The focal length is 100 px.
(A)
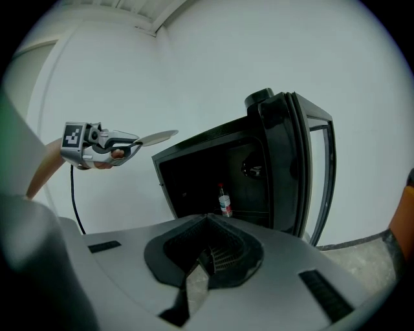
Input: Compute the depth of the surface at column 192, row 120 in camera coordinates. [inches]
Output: 26.2
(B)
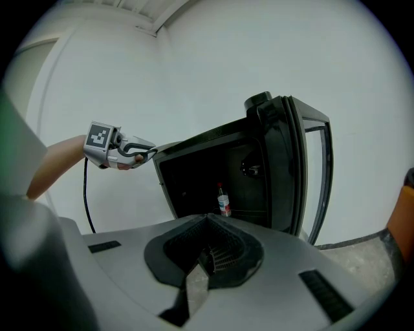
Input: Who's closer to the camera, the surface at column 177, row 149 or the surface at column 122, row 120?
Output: surface at column 177, row 149
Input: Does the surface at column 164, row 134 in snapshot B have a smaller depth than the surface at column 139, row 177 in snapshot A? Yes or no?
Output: No
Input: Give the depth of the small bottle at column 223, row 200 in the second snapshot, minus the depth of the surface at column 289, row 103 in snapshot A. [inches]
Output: 18.3
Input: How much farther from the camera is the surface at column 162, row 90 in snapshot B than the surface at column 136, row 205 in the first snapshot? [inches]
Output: 7.9
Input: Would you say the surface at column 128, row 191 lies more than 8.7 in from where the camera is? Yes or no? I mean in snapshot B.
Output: Yes
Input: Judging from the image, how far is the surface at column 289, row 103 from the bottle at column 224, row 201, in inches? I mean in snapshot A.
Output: 20.7
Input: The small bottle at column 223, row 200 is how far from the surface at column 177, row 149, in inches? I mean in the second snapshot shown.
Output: 16.0
